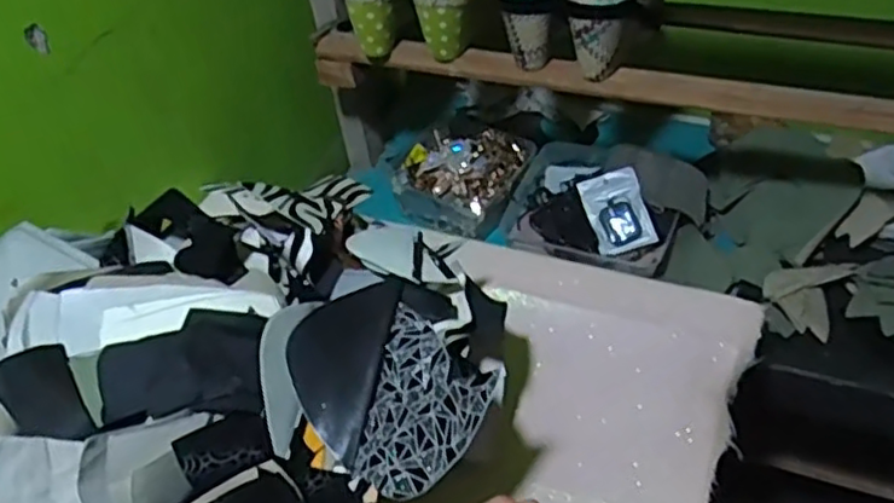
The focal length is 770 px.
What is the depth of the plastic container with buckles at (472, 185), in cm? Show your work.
Edge pixels: (482, 123), (425, 227)
Actual span ≈ 16.1 cm
Apparent span = √((482 - 425)² + (227 - 123)²) = 119 px
Distance from the camera = focal length × actual span / apparent span = 770 × 16.1 / 119 = 104.2 cm
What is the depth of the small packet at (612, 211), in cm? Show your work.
Edge pixels: (604, 173), (631, 251)
Actual span ≈ 9.8 cm
Apparent span = √((631 - 604)² + (251 - 173)²) = 83 px
Distance from the camera = focal length × actual span / apparent span = 770 × 9.8 / 83 = 90.9 cm
